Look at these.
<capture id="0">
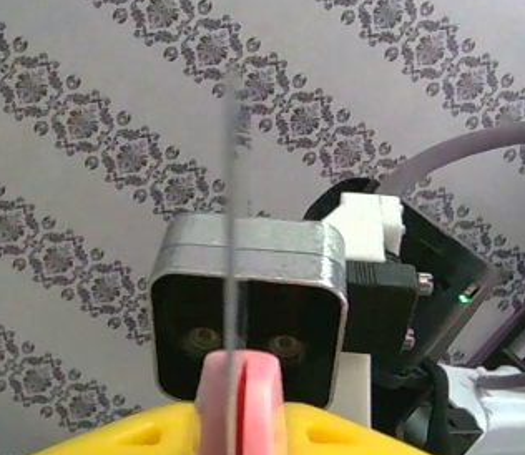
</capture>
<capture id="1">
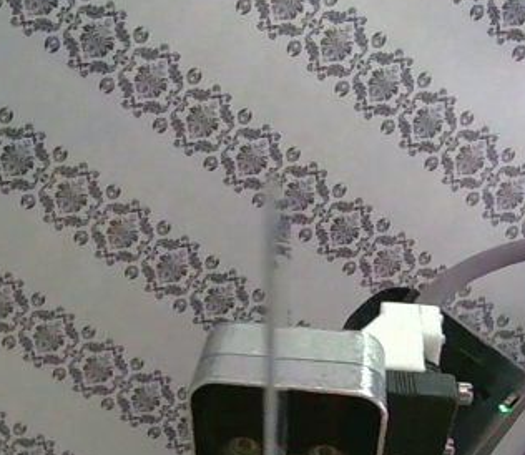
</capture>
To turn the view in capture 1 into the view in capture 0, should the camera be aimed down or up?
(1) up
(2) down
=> (2) down
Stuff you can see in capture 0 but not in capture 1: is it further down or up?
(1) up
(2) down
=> (2) down
